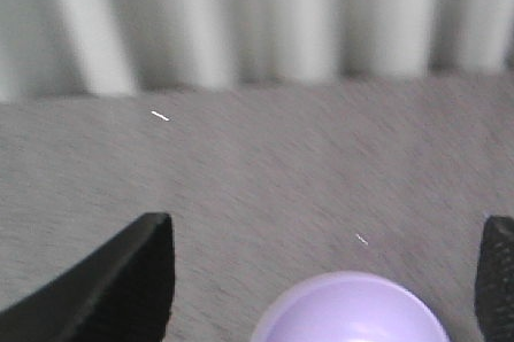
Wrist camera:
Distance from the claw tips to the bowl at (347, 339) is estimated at 35.0 cm.
